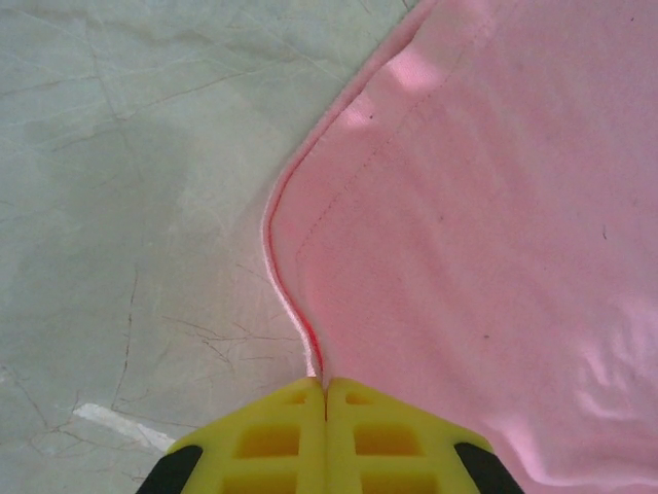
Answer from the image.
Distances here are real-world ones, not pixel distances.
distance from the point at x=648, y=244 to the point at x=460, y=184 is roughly 13.6 cm
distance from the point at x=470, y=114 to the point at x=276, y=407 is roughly 12.1 cm
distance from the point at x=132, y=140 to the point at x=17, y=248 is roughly 3.7 cm
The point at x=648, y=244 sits 21.0 cm from the camera.
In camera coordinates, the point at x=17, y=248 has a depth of 9.4 cm.
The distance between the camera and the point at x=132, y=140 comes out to 10.0 cm.
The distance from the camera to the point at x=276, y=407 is 7.6 cm.
